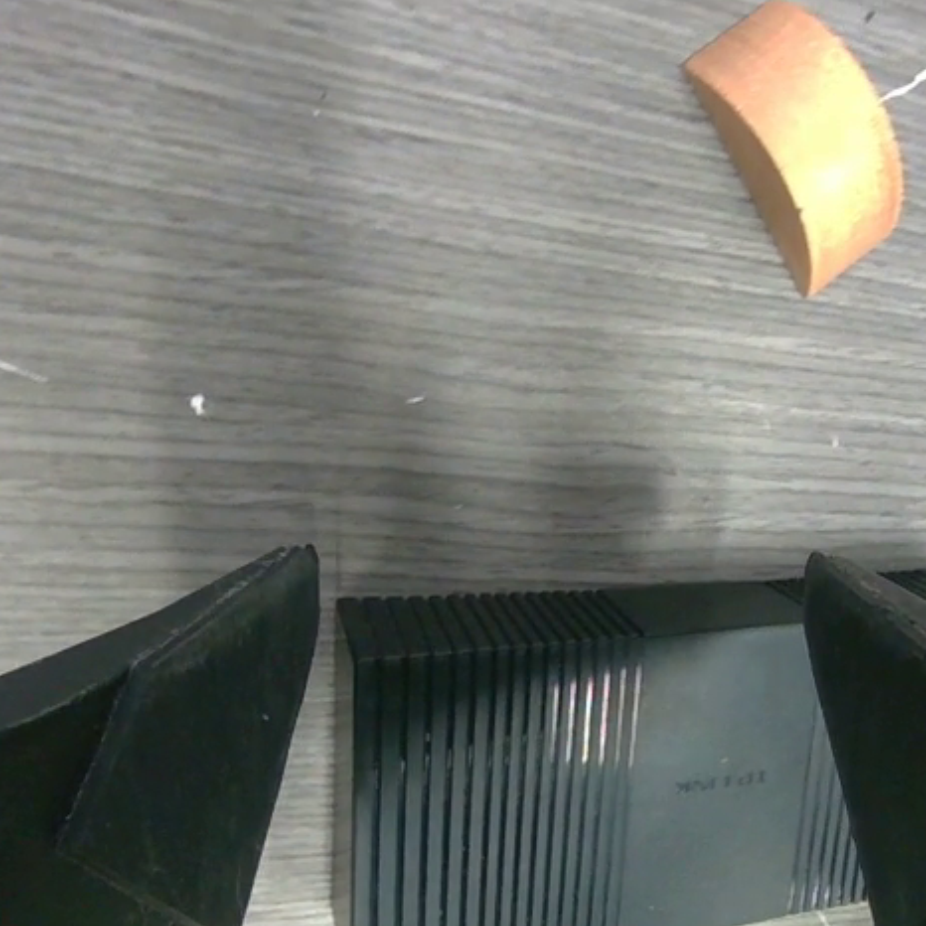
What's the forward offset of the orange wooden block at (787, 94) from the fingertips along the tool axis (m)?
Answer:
0.07 m
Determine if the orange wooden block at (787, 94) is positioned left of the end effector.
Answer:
no
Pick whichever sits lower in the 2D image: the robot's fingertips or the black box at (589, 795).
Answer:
the black box at (589, 795)
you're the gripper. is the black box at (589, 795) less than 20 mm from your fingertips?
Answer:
no
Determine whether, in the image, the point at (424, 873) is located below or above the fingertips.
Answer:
below
